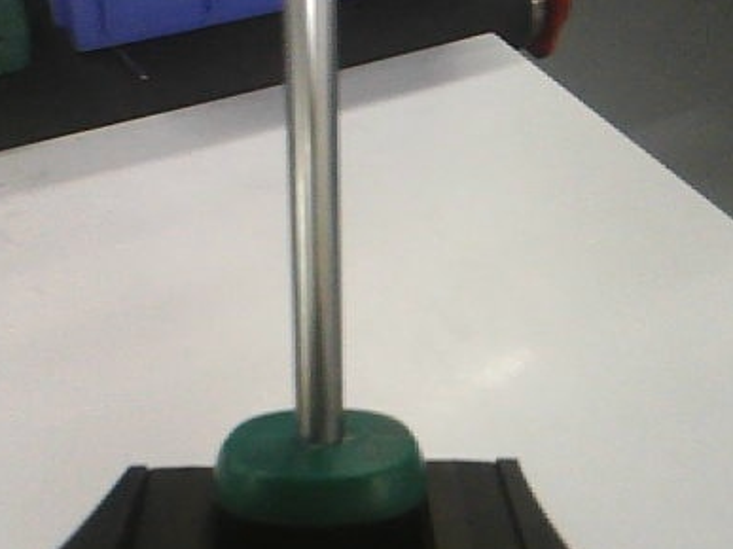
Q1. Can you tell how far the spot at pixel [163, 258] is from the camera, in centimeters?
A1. Around 70.0 centimeters.

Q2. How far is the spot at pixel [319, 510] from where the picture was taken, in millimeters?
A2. 92 millimeters from the camera.

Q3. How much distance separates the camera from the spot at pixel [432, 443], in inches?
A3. Estimated at 23.4 inches.

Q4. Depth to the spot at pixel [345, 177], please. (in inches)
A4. Maybe 30.3 inches.

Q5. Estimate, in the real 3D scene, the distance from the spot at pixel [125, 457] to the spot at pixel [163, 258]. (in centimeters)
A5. Looks like 18.3 centimeters.

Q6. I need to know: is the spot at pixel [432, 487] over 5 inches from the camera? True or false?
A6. False

